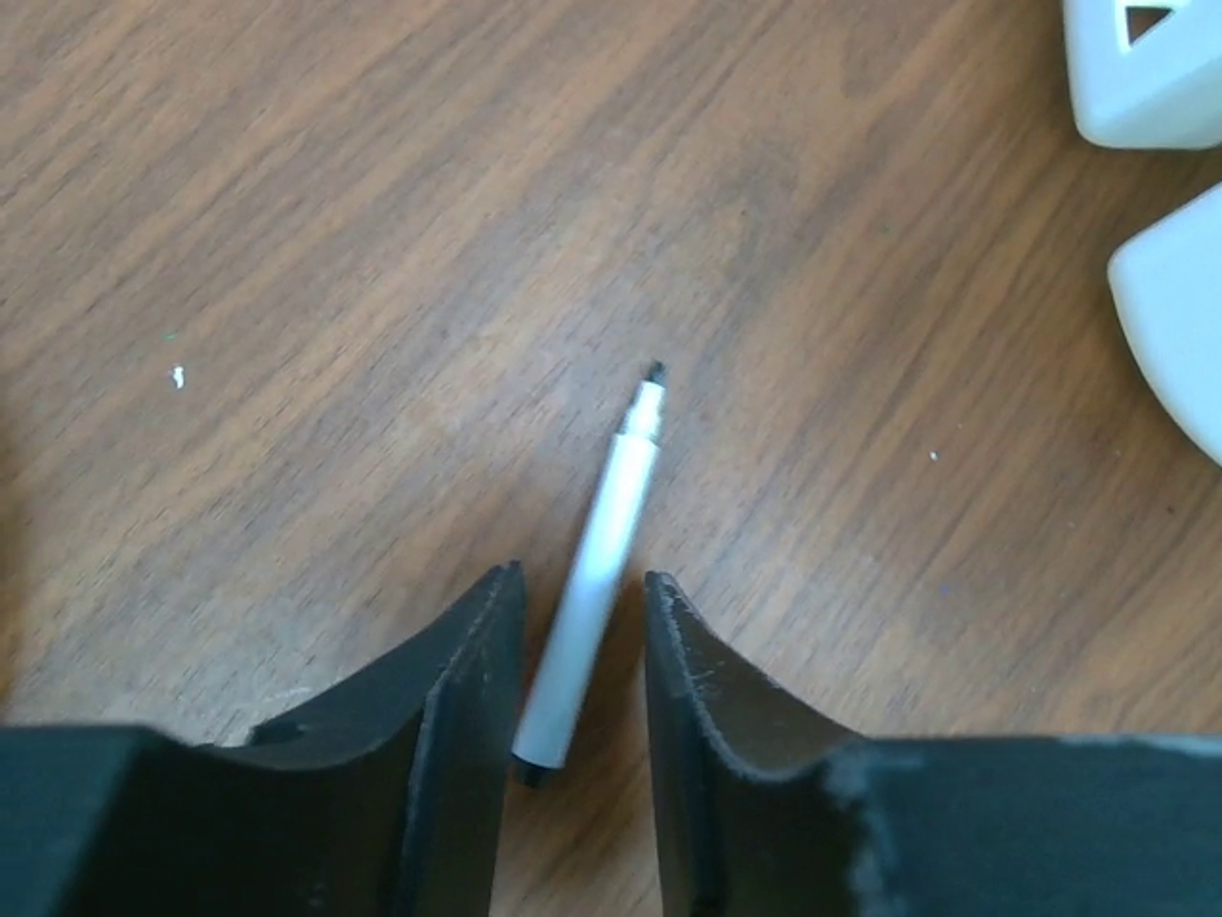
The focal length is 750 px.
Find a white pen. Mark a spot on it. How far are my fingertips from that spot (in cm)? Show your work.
Where the fingertips would meet: pixel (582, 588), depth ≈ 14.8 cm
White pen: pixel (562, 679), depth ≈ 14.0 cm
Forward = object depth - fingertip depth = 14.0 - 14.8 = -0.8 cm
Right of the fingertips ≈ -0.3 cm
Down from the fingertips ≈ 1.6 cm
Straight-line distance = √(forward² + right² + down²) = √((-0.8)² + (-0.3)² + 1.6²) = 1.8 cm
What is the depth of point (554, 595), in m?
0.147
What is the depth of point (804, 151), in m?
0.161
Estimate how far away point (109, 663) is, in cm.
13.4
